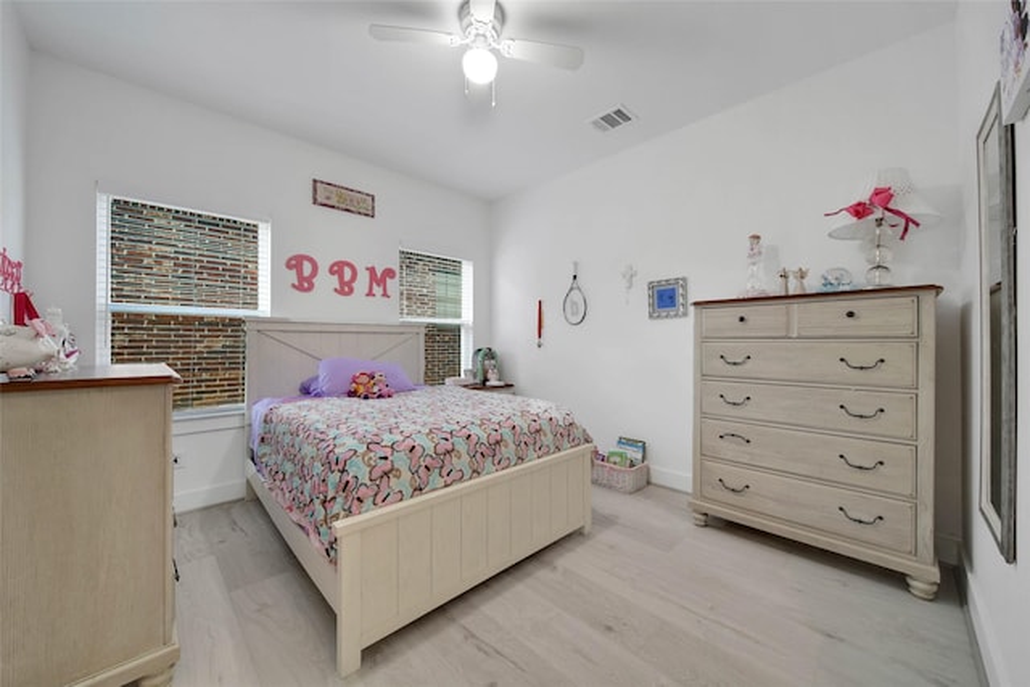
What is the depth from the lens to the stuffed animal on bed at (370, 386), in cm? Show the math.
Edge pixels: (346, 393), (393, 393)
Real span across the view ≈ 33.3 cm
Span in the image = 393 − 346 = 47 px
Focal length ≈ 400 px
Distance from the camera = focal length × real span / span in the image = 400 × 33.3 / 47 = 283.4 cm
